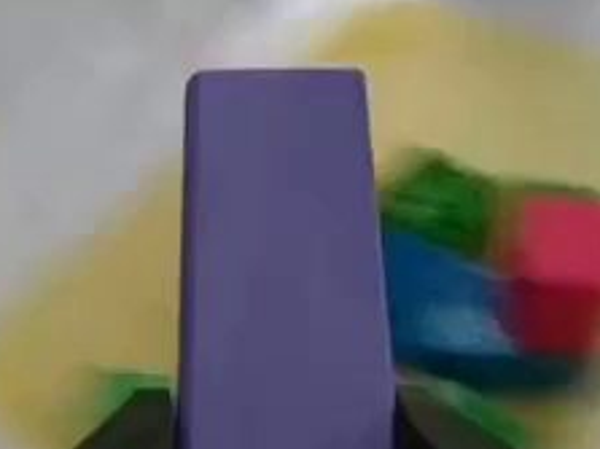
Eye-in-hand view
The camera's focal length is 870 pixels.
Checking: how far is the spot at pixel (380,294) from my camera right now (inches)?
The spot at pixel (380,294) sits about 4.2 inches away.
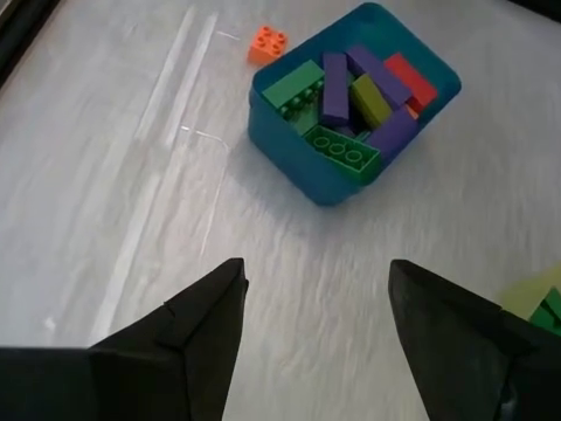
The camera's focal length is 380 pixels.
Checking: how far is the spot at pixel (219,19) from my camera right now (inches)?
The spot at pixel (219,19) sits about 16.0 inches away.
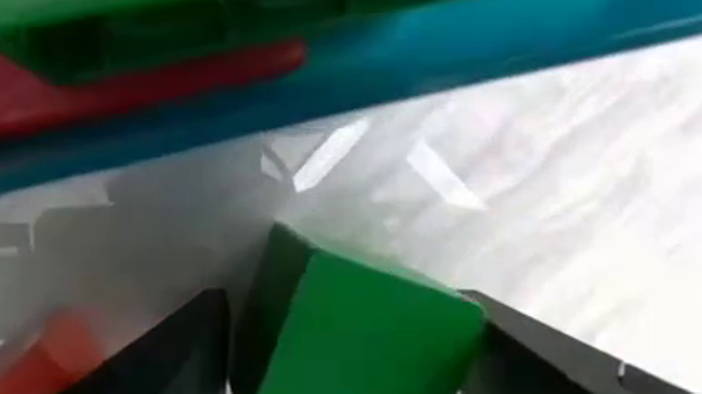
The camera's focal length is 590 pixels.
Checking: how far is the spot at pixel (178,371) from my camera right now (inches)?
The spot at pixel (178,371) sits about 2.8 inches away.
